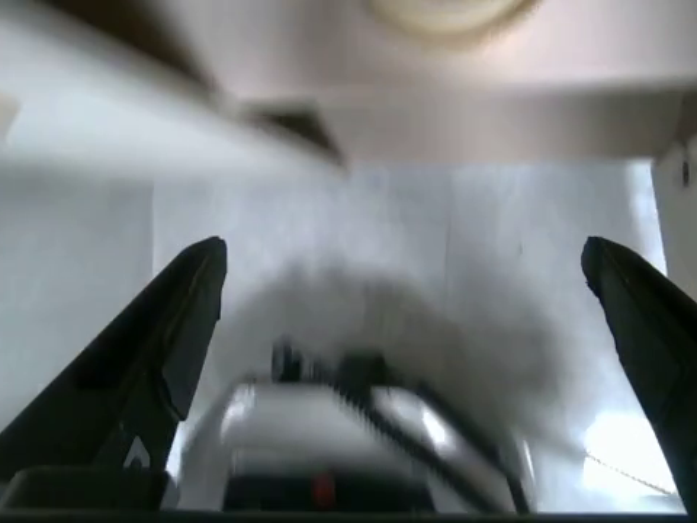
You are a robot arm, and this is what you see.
Along the optical axis, pixel (449,342) lies beyond pixel (583,151) by 0.17 m.
The distance from pixel (452,260) to pixel (449,342) is 0.13 m.
Pixel (583,151) and pixel (41,285) sit about 0.78 m from each other.
